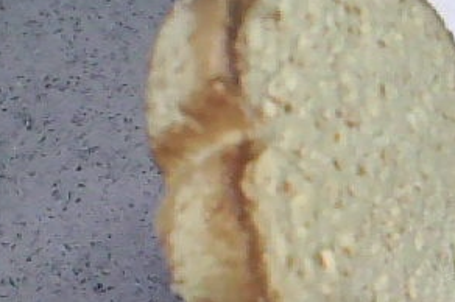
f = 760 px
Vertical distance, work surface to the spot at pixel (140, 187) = 0.0 inches
